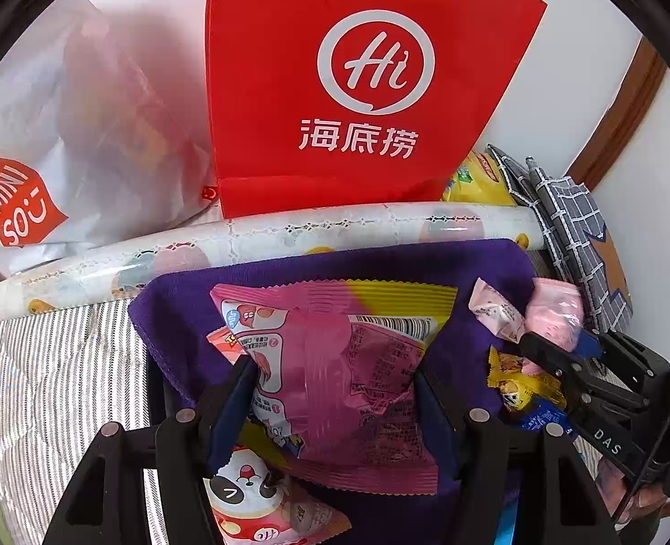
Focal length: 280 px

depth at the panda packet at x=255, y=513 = 0.077 m.
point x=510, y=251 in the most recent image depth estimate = 0.247 m.
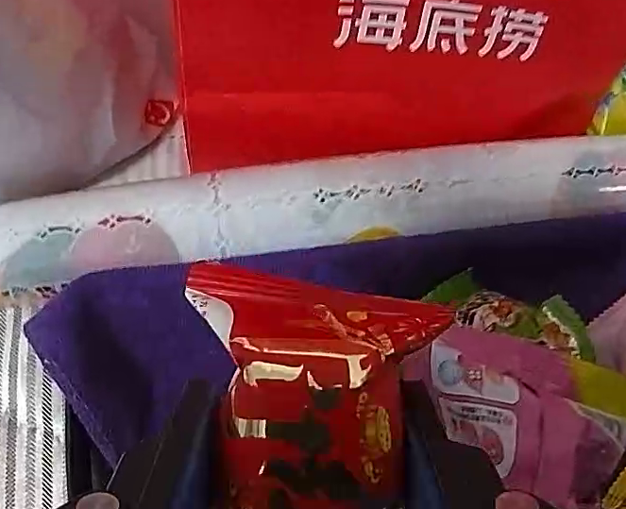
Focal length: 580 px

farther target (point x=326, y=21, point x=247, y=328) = Point x=326, y=21.
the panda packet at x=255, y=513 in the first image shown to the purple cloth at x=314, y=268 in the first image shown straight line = 0.152 m.
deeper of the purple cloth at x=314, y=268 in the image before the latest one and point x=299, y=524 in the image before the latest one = The purple cloth at x=314, y=268 in the image before the latest one.
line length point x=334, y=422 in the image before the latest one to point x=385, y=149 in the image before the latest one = 0.202 m.
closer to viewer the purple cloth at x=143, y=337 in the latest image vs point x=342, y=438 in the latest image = Point x=342, y=438 in the latest image.
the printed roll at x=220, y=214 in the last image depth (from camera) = 0.220 m.
